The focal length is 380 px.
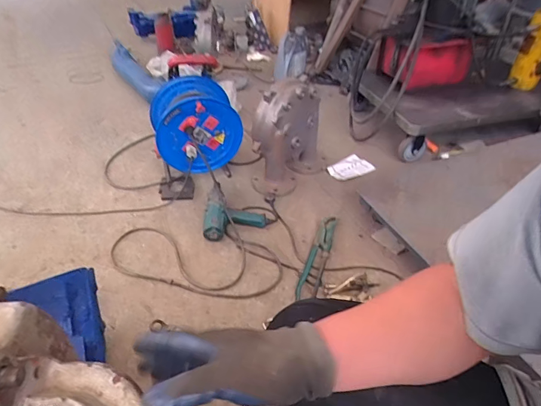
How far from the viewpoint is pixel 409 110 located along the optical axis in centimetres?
159.9

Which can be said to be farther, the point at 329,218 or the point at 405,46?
the point at 405,46

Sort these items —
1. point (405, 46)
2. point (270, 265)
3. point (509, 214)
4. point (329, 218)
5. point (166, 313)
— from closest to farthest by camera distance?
point (509, 214), point (166, 313), point (270, 265), point (329, 218), point (405, 46)

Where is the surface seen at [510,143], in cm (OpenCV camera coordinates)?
(101.5, -25.1, 159.5)

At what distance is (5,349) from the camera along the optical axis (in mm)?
342

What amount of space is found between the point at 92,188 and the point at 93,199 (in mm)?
58

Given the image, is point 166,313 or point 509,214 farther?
point 166,313

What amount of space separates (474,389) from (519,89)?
6.140 ft

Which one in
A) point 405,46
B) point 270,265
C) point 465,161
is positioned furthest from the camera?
point 405,46

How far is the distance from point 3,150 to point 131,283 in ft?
3.17

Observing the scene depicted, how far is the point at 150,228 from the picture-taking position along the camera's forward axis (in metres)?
1.25

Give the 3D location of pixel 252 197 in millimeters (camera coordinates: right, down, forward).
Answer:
(-65, -19, 1402)

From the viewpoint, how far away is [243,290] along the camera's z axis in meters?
1.07

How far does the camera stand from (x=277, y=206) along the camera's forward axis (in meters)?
1.34

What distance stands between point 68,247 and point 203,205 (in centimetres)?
43.4

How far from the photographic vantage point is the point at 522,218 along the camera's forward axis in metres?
0.32

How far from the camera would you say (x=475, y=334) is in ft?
1.27

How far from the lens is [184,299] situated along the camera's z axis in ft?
3.40

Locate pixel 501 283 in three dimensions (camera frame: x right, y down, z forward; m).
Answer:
(0.207, 0.072, 0.337)

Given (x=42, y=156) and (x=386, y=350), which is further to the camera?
(x=42, y=156)

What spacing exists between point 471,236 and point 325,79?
2.04 metres

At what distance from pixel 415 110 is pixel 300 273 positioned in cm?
96.1

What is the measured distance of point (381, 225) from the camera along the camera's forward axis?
128.2 centimetres
